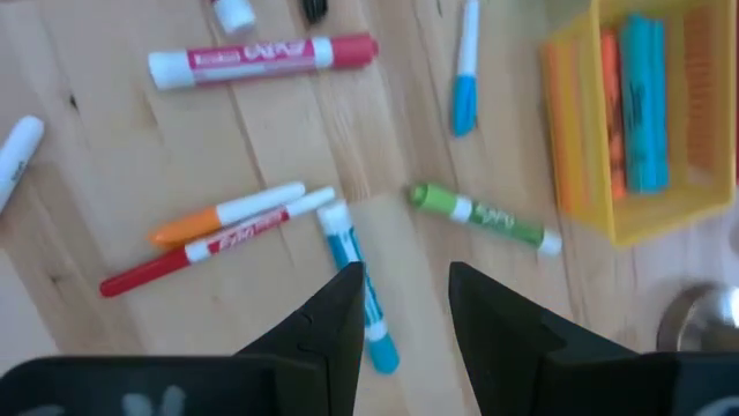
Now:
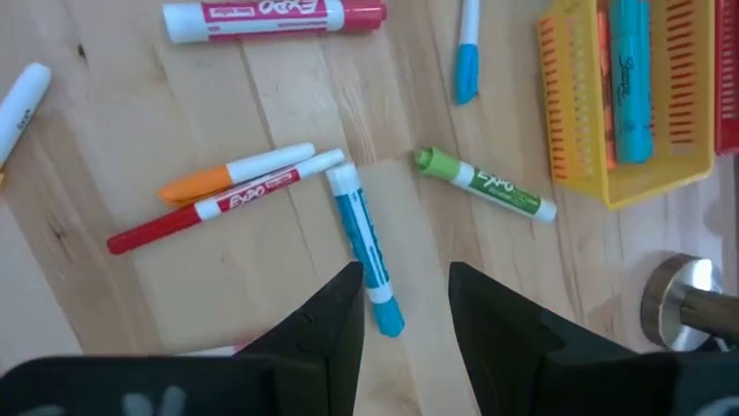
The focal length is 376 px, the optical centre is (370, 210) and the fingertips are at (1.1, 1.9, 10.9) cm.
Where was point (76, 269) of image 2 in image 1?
[71, 312]
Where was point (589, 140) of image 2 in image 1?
[595, 170]
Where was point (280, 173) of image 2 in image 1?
[269, 214]
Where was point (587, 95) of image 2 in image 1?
[592, 124]
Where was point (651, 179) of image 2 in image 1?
[667, 210]
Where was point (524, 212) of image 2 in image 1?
[527, 244]
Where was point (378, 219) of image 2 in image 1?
[372, 257]
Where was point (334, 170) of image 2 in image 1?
[324, 209]
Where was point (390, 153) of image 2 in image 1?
[385, 188]
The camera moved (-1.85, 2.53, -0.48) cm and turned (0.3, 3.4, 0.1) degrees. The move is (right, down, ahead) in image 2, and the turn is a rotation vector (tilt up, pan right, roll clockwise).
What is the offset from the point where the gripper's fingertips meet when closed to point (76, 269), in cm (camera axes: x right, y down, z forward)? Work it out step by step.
In image 1: (71, 312)
Lens distortion: small
Corrected for the turn = (71, 312) rotated by (-0.3, -3.4, -0.1) degrees = (32, 320)
Shift in y = 320 - 269 = 51 px
Pixels from centre = 320 - 210 = 110 px
Depth = (focal length · move down - pixels from centre · move ahead) / shift = (376 · 2.53 - 110 · (-0.48)) / 51 = (951.28 - (-52.8)) / 51 = 1004.08 / 51 = 19.7 cm
Right of the camera ≈ -15.6 cm
Down from the camera ≈ 3.1 cm
From the fingertips = (right, down, depth) - fingertips = (-15.6, 3.1, 19.7) - (1.1, 1.9, 10.9) = (-16.7, 1.2, 8.8) cm
Between the fingers? no
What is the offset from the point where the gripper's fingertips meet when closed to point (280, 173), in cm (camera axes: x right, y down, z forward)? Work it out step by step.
In image 1: (269, 214)
Lens distortion: small
Corrected for the turn = (269, 214) rotated by (-0.3, -3.4, -0.1) degrees = (245, 216)
Shift in y = 216 - 173 = 43 px
Pixels from centre = 216 - 210 = 6 px
Depth = (focal length · move down - pixels from centre · move ahead) / shift = (376 · 2.53 - 6 · (-0.48)) / 43 = (951.28 - (-2.88)) / 43 = 954.16 / 43 = 22.2 cm
Right of the camera = (x - centre x) · depth / focal length = (280 - 370) · 22.2 / 376 = -5.3 cm
Down from the camera = (y - centre y) · depth / focal length = (173 - 210) · 22.2 / 376 = -2.2 cm
From the fingertips = (right, down, depth) - fingertips = (-5.3, -2.2, 22.2) - (1.1, 1.9, 10.9) = (-6.4, -4.1, 11.3) cm
Between the fingers? no
